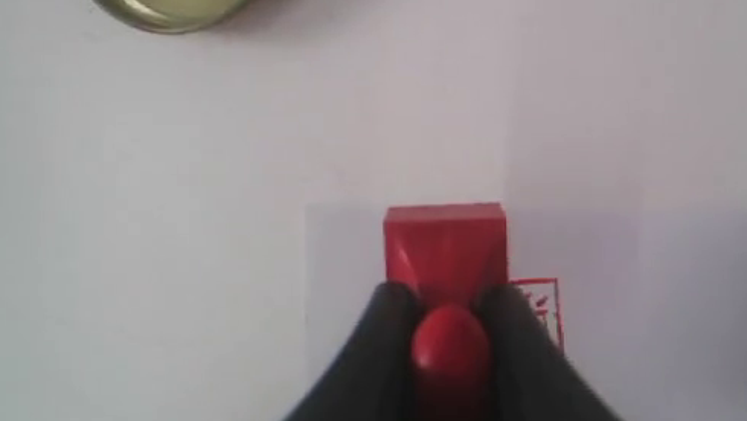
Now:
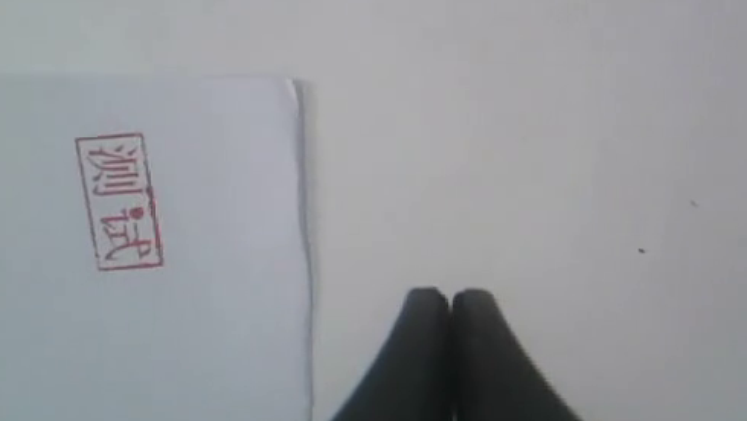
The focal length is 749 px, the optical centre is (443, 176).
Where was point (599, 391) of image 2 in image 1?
out of view
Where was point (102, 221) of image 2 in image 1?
hidden
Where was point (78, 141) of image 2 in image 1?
hidden
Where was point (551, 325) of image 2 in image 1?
out of view
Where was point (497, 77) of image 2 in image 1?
out of view
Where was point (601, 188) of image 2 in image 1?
out of view
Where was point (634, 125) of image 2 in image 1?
out of view
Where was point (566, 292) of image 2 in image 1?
out of view
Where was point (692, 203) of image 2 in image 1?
out of view
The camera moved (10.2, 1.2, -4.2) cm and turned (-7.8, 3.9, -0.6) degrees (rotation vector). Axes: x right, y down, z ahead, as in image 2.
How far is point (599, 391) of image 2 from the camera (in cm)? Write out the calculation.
Same point in image 1: out of view, so can't triangulate
Depth by eye ≈ 23.0 cm
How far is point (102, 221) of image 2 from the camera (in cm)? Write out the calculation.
Same point in image 1: hidden, so can't triangulate
Depth by eye ≈ 23.2 cm
